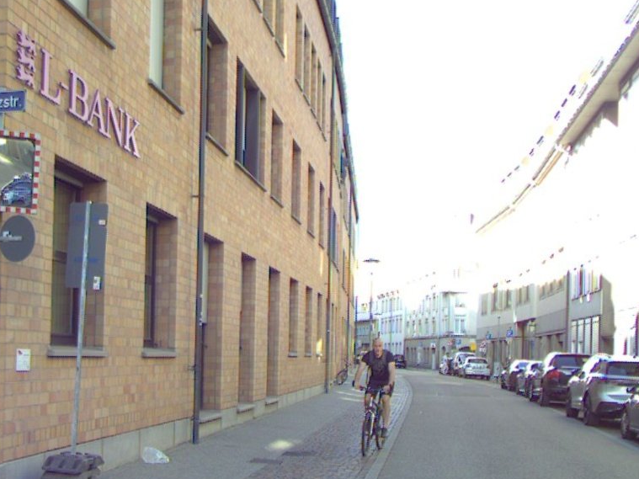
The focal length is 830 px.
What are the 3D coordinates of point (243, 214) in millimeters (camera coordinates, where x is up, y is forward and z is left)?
(529, 18270, 1682)

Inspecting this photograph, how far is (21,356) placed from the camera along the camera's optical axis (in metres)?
8.00

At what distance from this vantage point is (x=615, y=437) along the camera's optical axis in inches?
646

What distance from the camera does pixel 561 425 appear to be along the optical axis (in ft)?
59.4

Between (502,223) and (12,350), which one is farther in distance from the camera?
(502,223)

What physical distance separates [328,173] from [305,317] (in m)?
9.20

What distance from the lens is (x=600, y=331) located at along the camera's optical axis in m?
36.6

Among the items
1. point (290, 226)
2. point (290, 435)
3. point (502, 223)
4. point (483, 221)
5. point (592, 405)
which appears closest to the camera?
point (290, 435)

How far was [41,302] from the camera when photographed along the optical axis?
854 cm

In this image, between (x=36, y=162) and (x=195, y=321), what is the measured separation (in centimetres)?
779

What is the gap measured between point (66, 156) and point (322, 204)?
82.5ft

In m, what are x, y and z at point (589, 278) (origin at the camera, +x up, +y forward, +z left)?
(-1.75, 38.43, -11.26)

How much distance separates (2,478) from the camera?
25.0ft

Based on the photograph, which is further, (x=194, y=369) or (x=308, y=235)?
(x=308, y=235)

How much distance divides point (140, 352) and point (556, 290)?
1478 inches

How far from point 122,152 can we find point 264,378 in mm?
11673

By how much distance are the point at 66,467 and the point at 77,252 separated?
7.00ft

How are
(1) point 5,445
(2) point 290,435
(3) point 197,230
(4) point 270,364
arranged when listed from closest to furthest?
(1) point 5,445
(3) point 197,230
(2) point 290,435
(4) point 270,364

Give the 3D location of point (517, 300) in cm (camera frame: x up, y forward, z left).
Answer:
(-412, 5979, -1304)

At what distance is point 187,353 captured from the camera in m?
13.9

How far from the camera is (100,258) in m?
10.2

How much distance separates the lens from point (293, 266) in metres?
24.8
